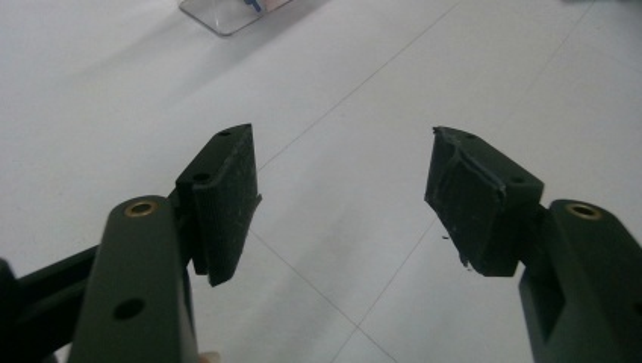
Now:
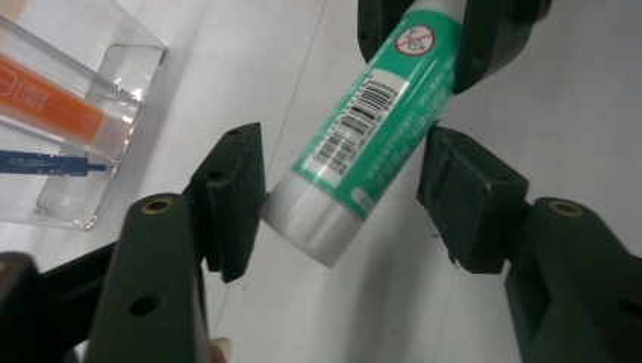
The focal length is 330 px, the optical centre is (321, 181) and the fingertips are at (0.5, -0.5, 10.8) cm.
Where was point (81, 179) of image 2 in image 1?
[237, 4]
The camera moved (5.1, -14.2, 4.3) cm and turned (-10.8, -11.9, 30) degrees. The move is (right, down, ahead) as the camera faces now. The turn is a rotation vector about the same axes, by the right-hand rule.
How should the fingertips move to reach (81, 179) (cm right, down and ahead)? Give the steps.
Same point in image 1: (237, 4)
Lens distortion: small
With the camera's turn undone = (237, 4) rotated by (10.8, 11.9, -30) degrees = (203, -14)
Shift in y = -14 - 179 = -193 px
Pixels from centre = -14 - 181 = -195 px
Depth = (focal length * move down - pixels from centre * move ahead) / shift = (330 * (-14.2) - (-195) * 4.3) / (-193) = (-4686 - (-838.5)) / (-193) = -3847.5 / (-193) = 19.9 cm
Right of the camera ~ -14.7 cm
Down from the camera ~ -0.2 cm
Offset = (right, down, depth) - fingertips = (-14.7, -0.2, 19.9) - (0.5, -0.5, 10.8) = (-15.2, 0.3, 9.1) cm
Would closing now pinch that exact spot? no
